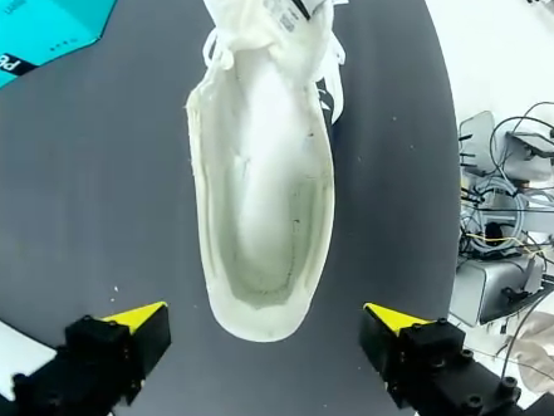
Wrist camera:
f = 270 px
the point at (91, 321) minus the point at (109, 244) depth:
-15.7 centimeters
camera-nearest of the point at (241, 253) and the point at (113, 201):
the point at (241, 253)
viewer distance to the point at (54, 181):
22.5 centimeters
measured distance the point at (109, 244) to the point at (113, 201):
4.3 centimeters
